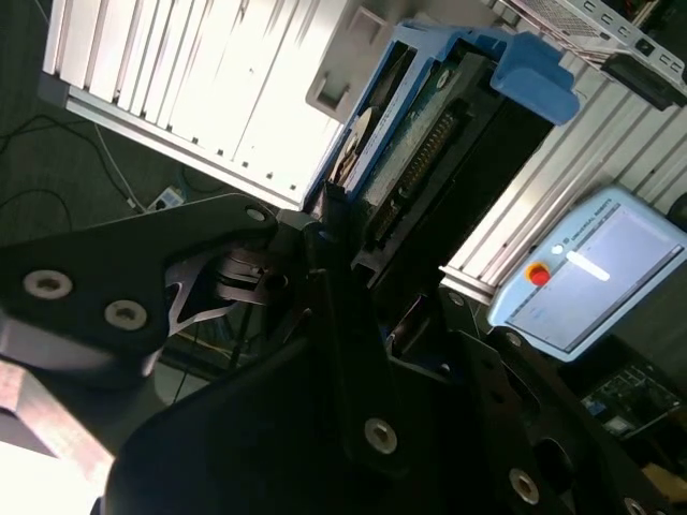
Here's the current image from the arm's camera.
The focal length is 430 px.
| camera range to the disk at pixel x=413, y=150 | 11.4 centimeters |
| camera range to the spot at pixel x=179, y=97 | 59.9 centimeters |
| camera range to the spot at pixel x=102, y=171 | 151.8 centimeters |
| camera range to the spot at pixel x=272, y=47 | 56.6 centimeters |
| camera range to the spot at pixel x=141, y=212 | 159.2 centimeters |
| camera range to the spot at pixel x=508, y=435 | 7.7 centimeters |
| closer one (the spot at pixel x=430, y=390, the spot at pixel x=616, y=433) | the spot at pixel x=430, y=390 |
